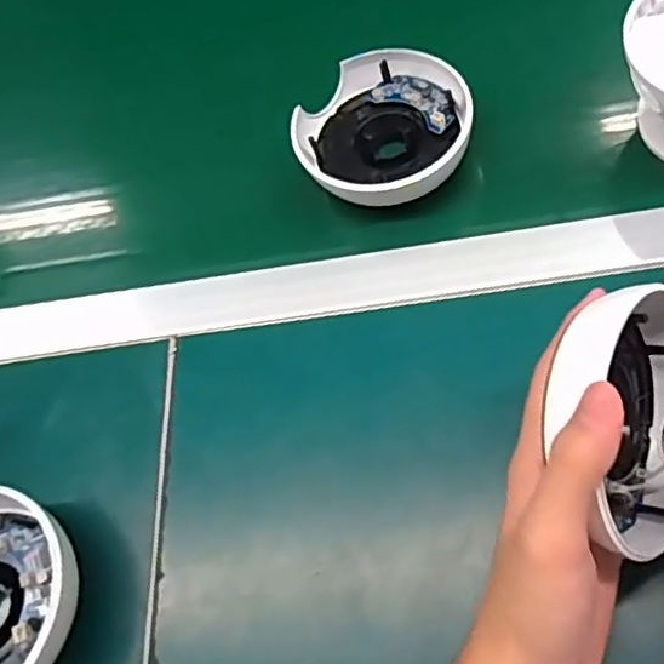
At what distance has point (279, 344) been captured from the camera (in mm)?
451

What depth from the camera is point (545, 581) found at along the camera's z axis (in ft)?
0.85

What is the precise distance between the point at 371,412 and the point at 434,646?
4.96 inches

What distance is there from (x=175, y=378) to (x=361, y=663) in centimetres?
20.2

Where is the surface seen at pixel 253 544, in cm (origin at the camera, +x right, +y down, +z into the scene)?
(-3.8, 11.5, 41.2)

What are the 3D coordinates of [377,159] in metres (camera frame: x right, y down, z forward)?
(0.034, -0.119, 0.498)

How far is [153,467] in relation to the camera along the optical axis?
449mm

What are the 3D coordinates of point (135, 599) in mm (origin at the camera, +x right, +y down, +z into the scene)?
(-101, 143, 420)

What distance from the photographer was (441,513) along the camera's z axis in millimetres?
391

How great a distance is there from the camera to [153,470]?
44.9 centimetres

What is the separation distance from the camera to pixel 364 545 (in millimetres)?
393

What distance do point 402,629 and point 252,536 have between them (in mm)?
97

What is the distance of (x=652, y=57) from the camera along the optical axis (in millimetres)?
397

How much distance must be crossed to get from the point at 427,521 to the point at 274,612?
0.09 metres

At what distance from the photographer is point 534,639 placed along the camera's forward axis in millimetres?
266

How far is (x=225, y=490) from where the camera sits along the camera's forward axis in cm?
43.0
